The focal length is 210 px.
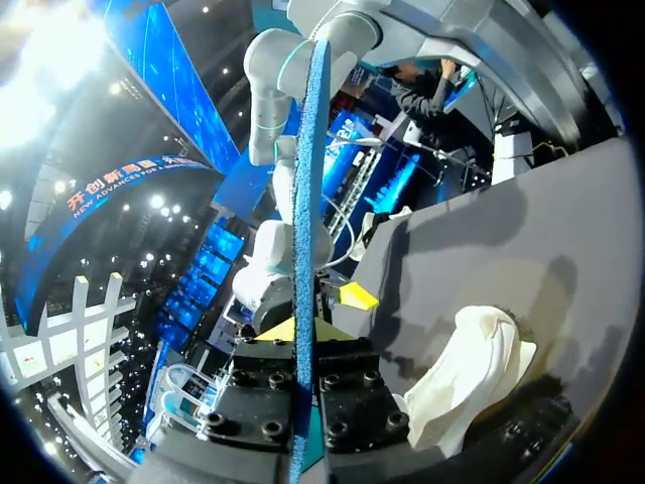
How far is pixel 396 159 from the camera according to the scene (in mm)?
2389

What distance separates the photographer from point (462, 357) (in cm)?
16.1

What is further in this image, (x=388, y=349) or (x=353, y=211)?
(x=353, y=211)

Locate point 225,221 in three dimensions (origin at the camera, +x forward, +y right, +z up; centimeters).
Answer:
(627.2, -282.1, 63.0)

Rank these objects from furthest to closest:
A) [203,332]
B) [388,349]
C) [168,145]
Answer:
[203,332]
[168,145]
[388,349]

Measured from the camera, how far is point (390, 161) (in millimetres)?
2386

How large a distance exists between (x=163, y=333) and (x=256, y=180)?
627.3cm

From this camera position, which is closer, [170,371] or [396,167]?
[396,167]

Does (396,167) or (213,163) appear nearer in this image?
(396,167)

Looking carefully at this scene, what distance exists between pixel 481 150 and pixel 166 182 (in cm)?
551.9

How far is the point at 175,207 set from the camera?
4.736 metres

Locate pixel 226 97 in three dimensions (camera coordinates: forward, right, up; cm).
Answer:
(419.4, -227.1, 367.8)

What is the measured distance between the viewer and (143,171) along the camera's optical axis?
2.934m

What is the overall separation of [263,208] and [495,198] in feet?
8.136

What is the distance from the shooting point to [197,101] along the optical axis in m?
3.291

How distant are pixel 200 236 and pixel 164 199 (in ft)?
6.745

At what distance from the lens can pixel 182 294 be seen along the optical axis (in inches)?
221.32

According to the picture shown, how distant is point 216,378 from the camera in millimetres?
4261

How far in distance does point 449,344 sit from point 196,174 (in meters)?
5.892

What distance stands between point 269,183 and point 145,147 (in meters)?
3.451

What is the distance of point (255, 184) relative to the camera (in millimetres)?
2290

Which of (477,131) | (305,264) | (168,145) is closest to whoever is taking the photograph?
(305,264)

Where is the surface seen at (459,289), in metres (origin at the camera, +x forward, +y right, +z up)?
(0.311, 0.256, -0.086)
